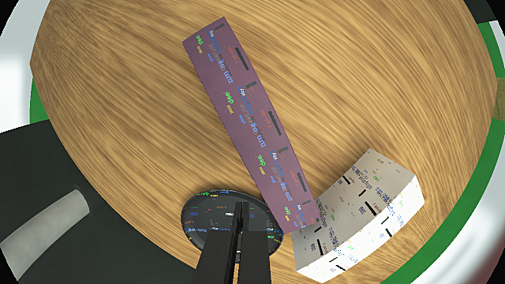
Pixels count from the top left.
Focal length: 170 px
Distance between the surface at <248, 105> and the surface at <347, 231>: 14.5 cm
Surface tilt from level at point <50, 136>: 90 deg
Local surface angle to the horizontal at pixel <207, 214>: 0 deg
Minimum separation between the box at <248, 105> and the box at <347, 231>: 1.1 cm
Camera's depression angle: 75 deg
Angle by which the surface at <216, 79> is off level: 0 deg
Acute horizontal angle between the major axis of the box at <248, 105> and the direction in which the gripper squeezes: 64 deg
